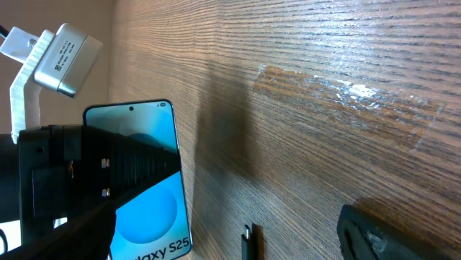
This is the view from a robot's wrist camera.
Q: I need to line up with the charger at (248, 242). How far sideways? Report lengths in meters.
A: Maybe 0.012 m to the right.
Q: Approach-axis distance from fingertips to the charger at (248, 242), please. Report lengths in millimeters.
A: 30 mm from the fingertips.
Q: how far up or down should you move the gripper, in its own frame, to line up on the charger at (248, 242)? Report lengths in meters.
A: You'd move 0.052 m down.
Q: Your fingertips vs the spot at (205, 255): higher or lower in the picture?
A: In the picture, the fingertips appear higher than the spot at (205, 255).
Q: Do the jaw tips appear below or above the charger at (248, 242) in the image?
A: In the image, the jaw tips are above the charger at (248, 242).
